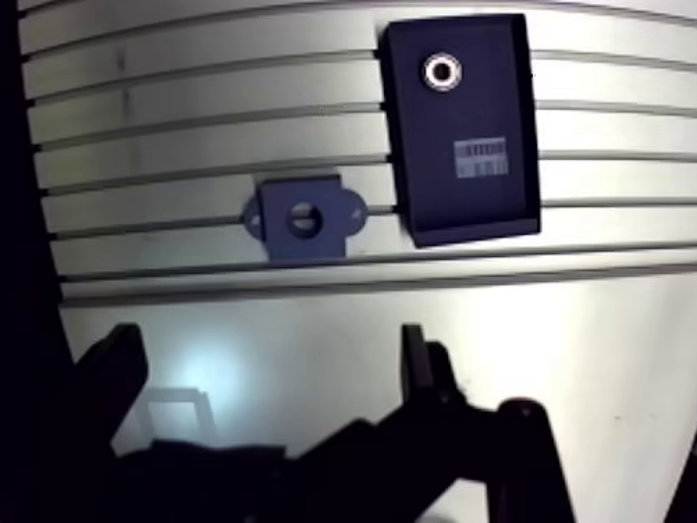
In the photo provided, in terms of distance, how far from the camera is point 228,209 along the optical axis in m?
0.52

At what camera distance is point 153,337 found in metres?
0.55

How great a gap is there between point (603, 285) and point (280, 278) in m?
0.34

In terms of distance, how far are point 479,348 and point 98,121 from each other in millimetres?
463

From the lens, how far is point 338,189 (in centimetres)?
48.5

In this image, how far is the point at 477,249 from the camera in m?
0.53

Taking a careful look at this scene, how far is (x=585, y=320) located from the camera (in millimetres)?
538

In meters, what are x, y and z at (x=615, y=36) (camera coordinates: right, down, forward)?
(0.263, -0.226, 0.449)

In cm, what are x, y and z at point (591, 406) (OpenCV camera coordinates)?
(29.1, 17.3, 57.5)

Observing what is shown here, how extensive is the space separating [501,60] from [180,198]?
33.8 cm

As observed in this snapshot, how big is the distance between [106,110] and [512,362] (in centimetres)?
50.3

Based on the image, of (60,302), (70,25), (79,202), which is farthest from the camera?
(60,302)

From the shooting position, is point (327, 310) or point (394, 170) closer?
point (394, 170)

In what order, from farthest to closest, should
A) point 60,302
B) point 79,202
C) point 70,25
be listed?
point 60,302 > point 79,202 > point 70,25

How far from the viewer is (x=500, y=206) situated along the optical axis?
0.50 m

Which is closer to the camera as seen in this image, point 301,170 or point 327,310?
point 301,170

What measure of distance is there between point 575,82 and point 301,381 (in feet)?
1.38

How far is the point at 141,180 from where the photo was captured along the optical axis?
0.51 meters

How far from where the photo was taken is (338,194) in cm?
48.6

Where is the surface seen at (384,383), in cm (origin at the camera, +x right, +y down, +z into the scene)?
(3.9, 13.2, 57.0)

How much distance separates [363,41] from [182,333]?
0.35 metres

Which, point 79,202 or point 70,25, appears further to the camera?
point 79,202

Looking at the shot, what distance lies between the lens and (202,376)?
56.6 cm
